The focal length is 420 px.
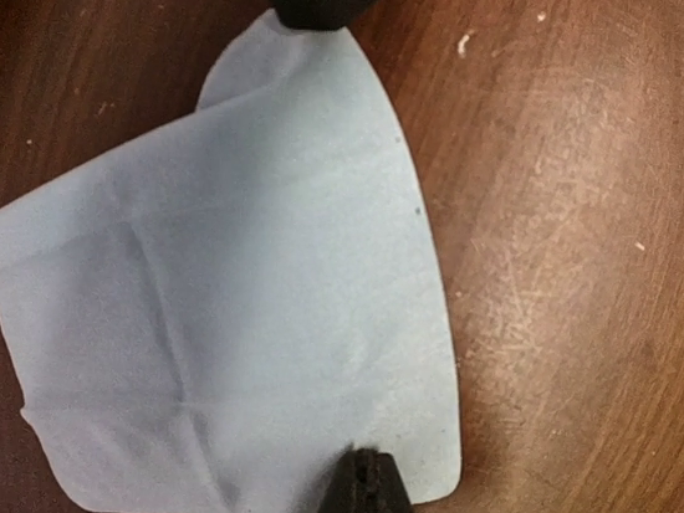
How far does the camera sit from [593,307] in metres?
0.09

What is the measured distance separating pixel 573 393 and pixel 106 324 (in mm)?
125

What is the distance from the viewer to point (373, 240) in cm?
9.3

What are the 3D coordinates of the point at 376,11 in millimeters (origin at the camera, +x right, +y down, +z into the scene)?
(8, -59, 89)

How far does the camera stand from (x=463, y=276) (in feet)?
0.30

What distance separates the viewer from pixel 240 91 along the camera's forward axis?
9.4 centimetres

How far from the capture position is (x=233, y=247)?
97 mm

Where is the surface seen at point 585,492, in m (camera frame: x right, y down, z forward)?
(0.069, 0.069, 0.093)

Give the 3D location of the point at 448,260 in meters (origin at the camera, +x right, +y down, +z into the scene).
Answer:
(0.024, 0.001, 0.092)

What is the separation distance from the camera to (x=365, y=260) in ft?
0.31

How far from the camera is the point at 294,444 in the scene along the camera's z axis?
9.9cm

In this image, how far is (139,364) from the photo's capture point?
0.10 metres

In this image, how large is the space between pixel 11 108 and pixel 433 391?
15.2 centimetres

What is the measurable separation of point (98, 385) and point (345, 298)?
0.254ft

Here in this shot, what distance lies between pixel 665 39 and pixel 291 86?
10.4cm

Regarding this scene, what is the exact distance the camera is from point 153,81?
0.10 metres

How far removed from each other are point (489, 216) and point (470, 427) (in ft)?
0.17

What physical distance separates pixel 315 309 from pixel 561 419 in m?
0.07
